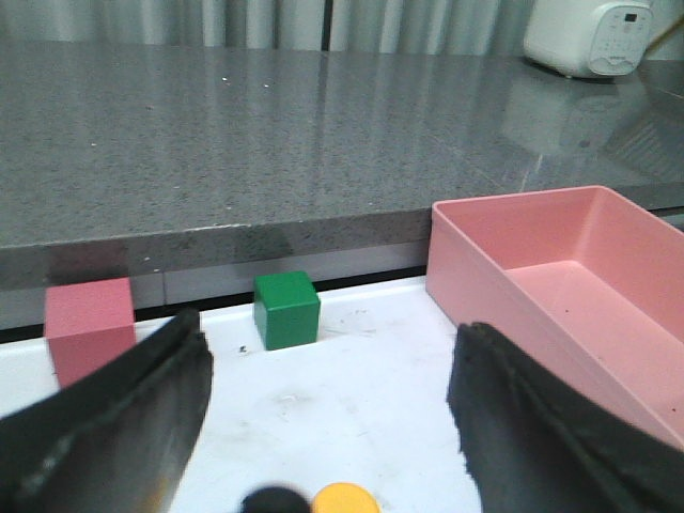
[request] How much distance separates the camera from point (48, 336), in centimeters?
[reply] 37.3 centimeters
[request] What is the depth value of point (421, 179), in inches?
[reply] 23.2 inches
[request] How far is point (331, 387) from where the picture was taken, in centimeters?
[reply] 44.1 centimeters
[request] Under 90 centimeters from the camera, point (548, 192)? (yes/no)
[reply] Yes
